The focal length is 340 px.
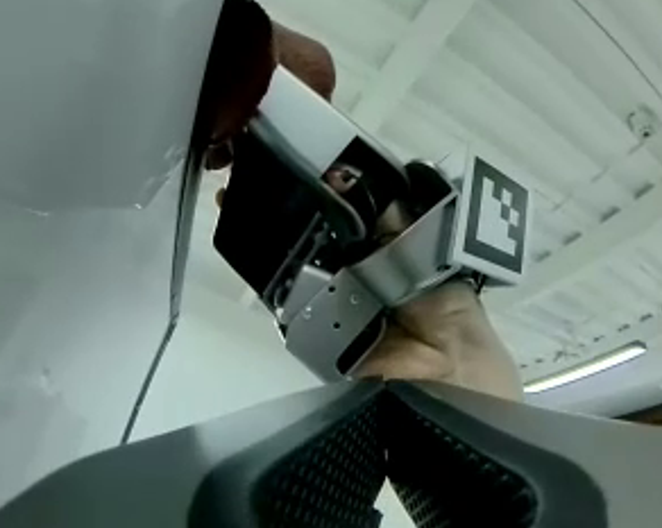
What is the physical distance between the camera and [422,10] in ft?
3.050

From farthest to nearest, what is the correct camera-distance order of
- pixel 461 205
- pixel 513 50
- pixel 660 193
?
pixel 660 193 → pixel 513 50 → pixel 461 205

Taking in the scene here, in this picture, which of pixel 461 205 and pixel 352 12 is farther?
pixel 352 12

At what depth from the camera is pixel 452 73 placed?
1100 mm

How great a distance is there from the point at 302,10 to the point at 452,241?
1.286 m

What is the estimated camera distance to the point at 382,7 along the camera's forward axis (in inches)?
38.21

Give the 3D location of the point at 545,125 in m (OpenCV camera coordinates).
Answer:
(0.871, -0.551, 1.149)

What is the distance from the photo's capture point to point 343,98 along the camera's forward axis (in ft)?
4.336

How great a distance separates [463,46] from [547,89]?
1.236ft

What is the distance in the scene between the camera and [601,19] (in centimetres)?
74.5

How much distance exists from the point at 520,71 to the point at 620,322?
233.1 centimetres

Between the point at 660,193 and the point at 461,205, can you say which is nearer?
the point at 461,205

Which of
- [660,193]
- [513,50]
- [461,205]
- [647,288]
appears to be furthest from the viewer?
[647,288]

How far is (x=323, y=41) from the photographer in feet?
3.726

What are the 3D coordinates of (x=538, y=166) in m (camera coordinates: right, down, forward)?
(0.931, -0.422, 1.320)

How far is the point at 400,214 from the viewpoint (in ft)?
0.543

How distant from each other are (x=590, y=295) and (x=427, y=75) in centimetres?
191.2

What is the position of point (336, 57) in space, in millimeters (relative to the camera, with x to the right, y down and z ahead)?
(2, -792, 1177)

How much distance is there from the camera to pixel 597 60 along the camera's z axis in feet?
2.829

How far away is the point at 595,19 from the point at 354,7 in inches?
33.84

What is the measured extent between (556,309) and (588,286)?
34.3cm

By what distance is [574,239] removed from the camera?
163.9 cm
